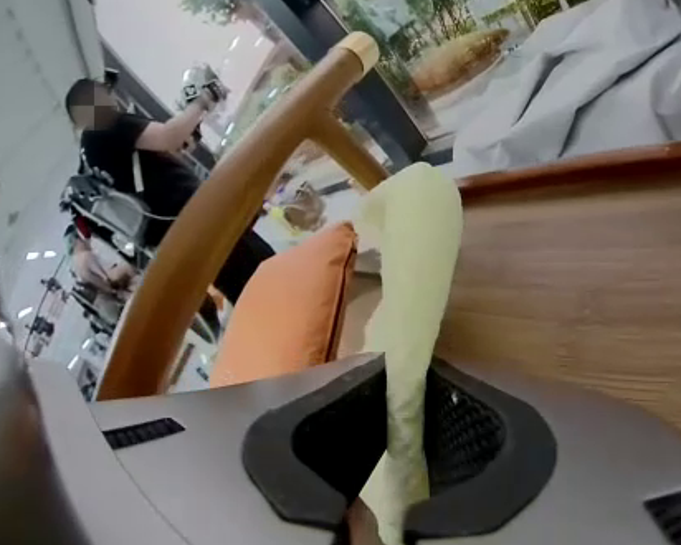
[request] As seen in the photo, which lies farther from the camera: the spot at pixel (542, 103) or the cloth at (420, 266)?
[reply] spot at pixel (542, 103)
